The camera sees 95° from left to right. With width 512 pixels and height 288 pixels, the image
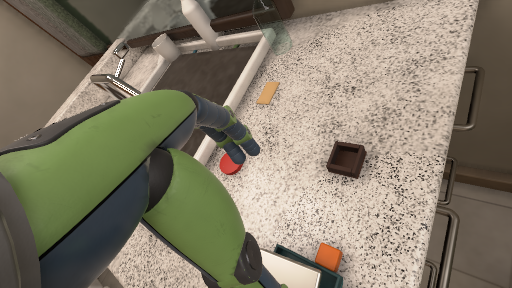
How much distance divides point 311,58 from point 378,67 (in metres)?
0.165

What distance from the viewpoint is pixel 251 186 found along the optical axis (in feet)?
1.579

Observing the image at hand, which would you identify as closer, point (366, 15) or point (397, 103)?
point (397, 103)

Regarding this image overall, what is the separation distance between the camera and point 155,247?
52.5cm

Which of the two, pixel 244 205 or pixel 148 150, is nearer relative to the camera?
pixel 148 150

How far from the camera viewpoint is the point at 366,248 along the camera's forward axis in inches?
13.09

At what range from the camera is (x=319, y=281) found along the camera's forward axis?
30.5 cm

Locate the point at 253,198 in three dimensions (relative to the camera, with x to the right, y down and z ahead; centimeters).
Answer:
(-0.5, 10.7, 46.5)

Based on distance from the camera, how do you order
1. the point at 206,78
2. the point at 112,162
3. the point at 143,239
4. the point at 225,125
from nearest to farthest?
the point at 112,162 < the point at 225,125 < the point at 143,239 < the point at 206,78

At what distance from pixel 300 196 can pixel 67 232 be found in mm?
396

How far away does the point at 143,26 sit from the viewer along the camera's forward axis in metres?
0.992

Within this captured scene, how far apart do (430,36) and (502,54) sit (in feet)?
0.837

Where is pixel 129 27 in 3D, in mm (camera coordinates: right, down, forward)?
(-561, -516, 1049)

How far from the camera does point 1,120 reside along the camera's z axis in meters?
1.674

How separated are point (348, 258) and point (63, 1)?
1.524 m

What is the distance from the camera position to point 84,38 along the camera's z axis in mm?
1259

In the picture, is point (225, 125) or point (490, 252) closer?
point (225, 125)

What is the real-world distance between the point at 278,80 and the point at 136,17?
2.401 ft

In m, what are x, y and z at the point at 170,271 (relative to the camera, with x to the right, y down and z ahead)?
(-0.171, 0.255, 0.474)

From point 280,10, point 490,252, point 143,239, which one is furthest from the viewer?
point 490,252

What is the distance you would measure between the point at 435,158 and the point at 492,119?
59.6 centimetres

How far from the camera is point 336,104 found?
18.91 inches

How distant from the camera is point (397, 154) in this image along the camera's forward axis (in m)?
0.375
